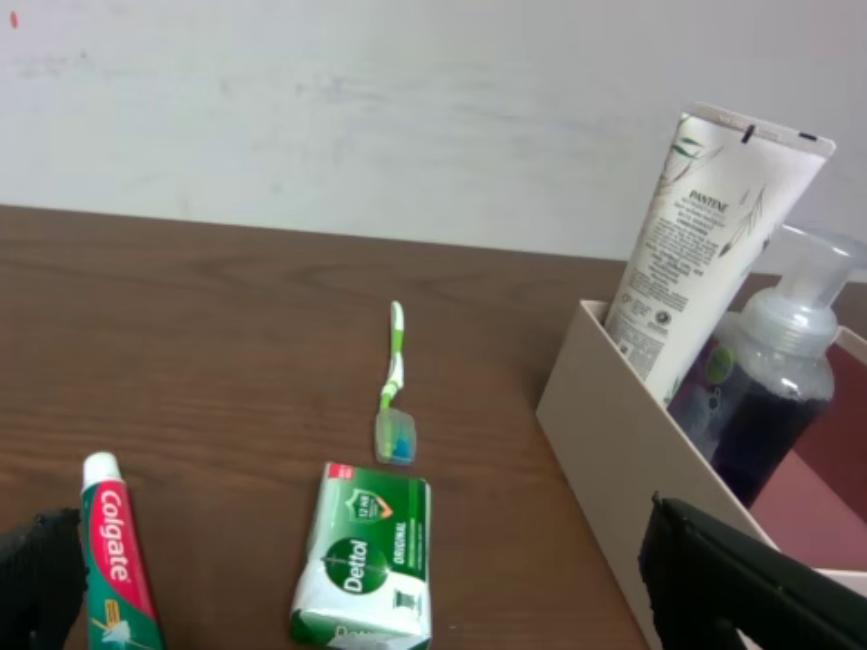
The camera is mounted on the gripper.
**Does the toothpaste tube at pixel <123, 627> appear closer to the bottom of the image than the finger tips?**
Yes.

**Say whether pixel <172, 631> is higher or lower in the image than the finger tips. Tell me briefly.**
Pixel <172, 631> is lower in the image.

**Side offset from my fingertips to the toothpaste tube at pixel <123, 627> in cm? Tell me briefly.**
Something like 8.9 cm left.

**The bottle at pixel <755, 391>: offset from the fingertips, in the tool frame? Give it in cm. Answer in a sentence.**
Move the gripper 20.6 cm right, 8.9 cm down and 18.3 cm forward.

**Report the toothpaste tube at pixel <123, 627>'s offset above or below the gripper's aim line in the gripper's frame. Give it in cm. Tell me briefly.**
You need 13.3 cm down.

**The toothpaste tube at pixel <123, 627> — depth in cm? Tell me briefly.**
Around 22.8 cm.

